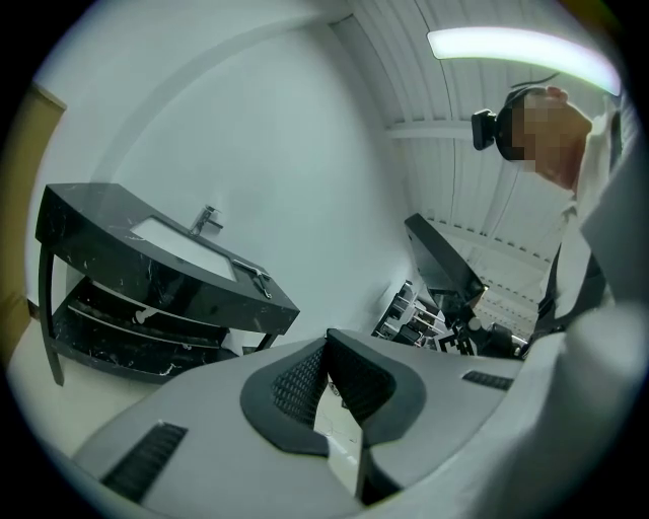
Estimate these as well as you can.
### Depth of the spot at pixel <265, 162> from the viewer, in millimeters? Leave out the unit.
779

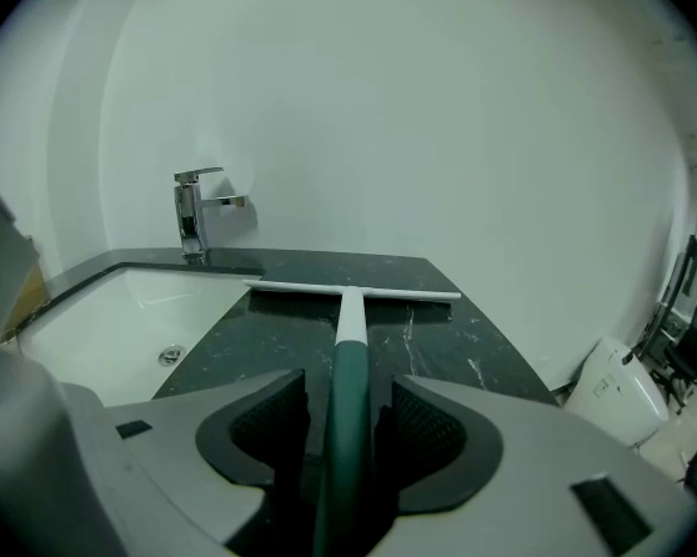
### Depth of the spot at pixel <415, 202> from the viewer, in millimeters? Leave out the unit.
337

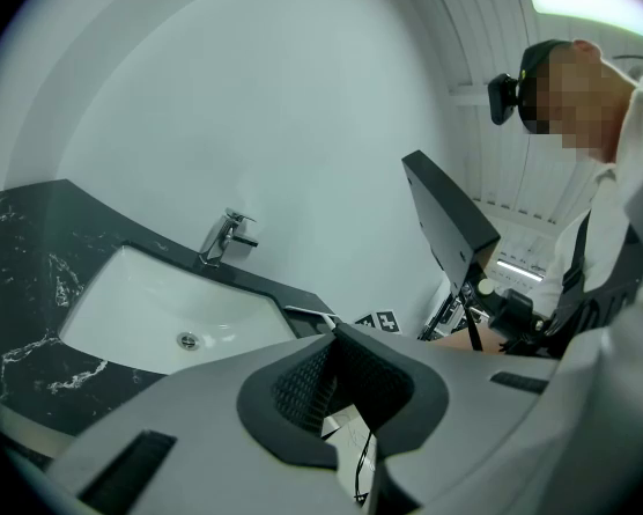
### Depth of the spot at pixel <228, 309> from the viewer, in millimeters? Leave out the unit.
390

